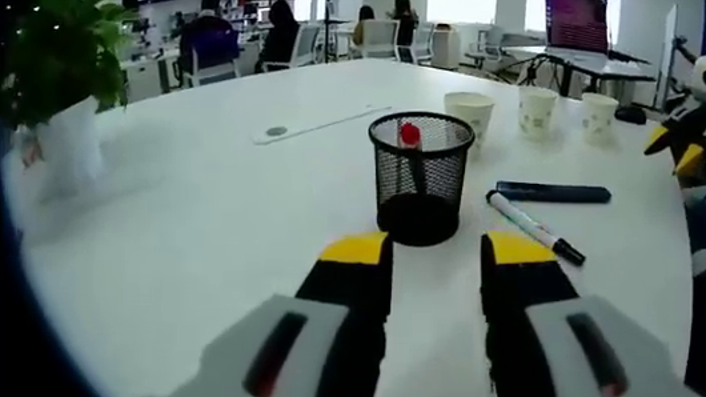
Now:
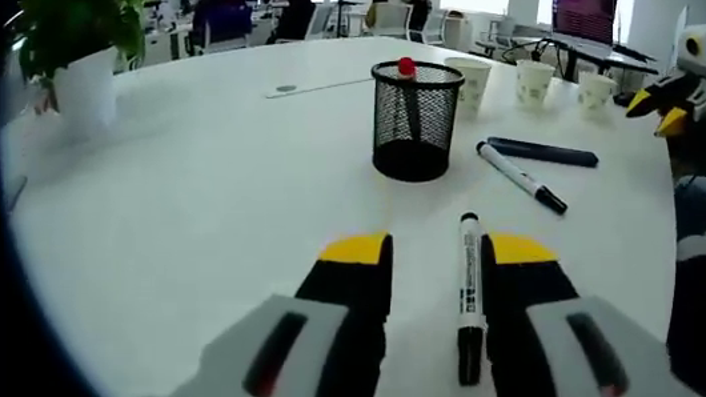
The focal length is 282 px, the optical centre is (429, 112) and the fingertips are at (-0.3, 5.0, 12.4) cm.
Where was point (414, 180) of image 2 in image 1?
[423, 245]
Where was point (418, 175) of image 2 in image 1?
[428, 239]
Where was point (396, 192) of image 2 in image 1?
[404, 253]
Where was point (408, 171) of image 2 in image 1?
[416, 234]
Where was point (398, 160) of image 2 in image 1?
[404, 219]
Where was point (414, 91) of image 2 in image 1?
[420, 158]
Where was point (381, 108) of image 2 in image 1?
[382, 166]
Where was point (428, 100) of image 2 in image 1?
[436, 167]
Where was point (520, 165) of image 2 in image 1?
[533, 215]
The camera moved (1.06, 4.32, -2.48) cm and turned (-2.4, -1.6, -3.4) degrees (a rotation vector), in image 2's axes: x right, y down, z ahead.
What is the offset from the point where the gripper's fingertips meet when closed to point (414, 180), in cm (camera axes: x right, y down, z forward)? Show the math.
In image 1: (423, 245)
Lens distortion: too large to triangulate
Depth ≈ 26.5 cm
Right of the camera = (x - centre x) · depth / focal length = (414 - 429) · 26.5 / 282 = -1.4 cm
Down from the camera = (y - centre y) · depth / focal length = (180 - 112) · 26.5 / 282 = 6.4 cm
From the fingertips = (right, down, depth) - fingertips = (-1.4, 6.4, 26.5) - (-0.3, 5.0, 12.4) = (-1.1, 1.4, 14.1) cm
Between the fingers? no
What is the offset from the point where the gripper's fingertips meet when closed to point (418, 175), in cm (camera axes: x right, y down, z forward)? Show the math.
In image 1: (428, 239)
Lens distortion: too large to triangulate
Depth ≈ 26.4 cm
Right of the camera = (x - centre x) · depth / focal length = (418 - 429) · 26.4 / 282 = -1.0 cm
Down from the camera = (y - centre y) · depth / focal length = (175 - 112) · 26.4 / 282 = 5.9 cm
From the fingertips = (right, down, depth) - fingertips = (-1.0, 5.9, 26.4) - (-0.3, 5.0, 12.4) = (-0.7, 0.9, 14.0) cm
Between the fingers? no
